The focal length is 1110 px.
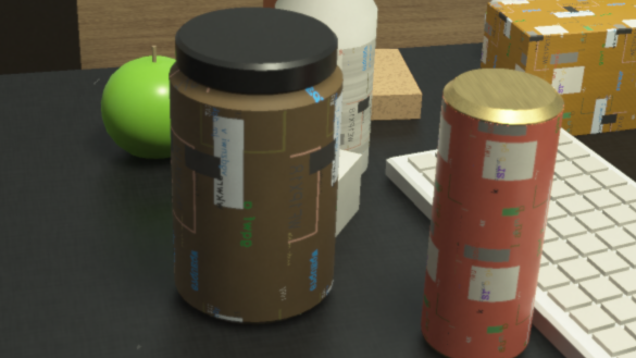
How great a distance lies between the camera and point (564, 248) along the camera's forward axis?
58.8 cm

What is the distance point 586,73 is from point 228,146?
31.9 centimetres

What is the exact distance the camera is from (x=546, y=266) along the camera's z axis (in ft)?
1.879

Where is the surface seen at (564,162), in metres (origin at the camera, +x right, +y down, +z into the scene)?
(0.151, -0.010, 0.675)

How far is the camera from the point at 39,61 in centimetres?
230.1

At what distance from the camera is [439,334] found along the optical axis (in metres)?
0.523

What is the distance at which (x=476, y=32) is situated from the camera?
9.256ft

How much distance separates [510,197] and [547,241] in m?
0.129

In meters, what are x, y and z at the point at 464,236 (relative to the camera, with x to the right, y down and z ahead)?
(0.065, 0.026, 0.491)

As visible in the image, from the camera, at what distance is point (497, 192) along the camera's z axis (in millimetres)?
475

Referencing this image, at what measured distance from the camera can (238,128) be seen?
1.614 ft

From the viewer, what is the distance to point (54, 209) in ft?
2.098

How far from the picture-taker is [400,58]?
80.3 centimetres

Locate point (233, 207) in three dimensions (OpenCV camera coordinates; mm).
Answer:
(-39, 13, 512)
